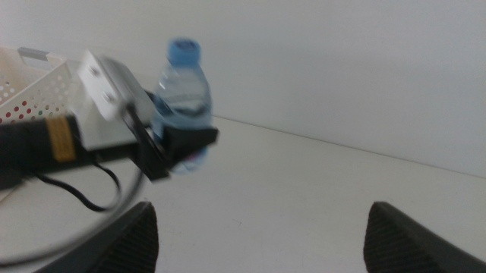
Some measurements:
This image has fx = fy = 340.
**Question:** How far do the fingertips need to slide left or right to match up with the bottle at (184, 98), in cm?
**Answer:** 6.2 cm to the left.

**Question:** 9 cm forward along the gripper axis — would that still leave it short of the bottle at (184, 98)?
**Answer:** Yes.

